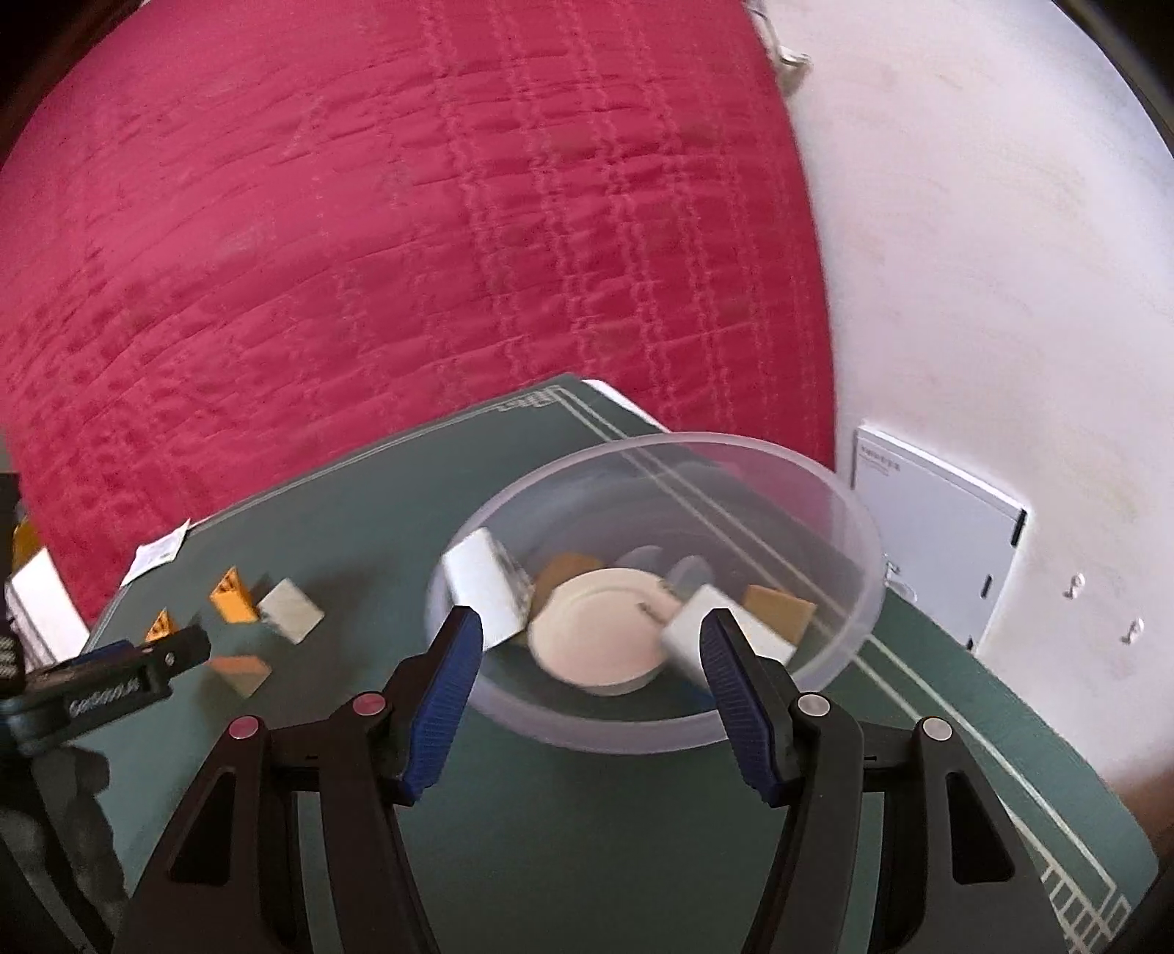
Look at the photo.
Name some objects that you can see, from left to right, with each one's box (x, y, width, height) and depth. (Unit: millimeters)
light wooden block: [207, 656, 64, 42]; 210 mm
orange block: [210, 567, 50, 56]; 267 mm
light wooden block: [258, 578, 66, 66]; 254 mm
clear plastic bowl: [425, 433, 460, 321]; 266 mm
round beige lid: [528, 568, 153, 128]; 191 mm
light wooden block: [742, 585, 75, 61]; 178 mm
white electrical panel: [853, 426, 174, 223]; 609 mm

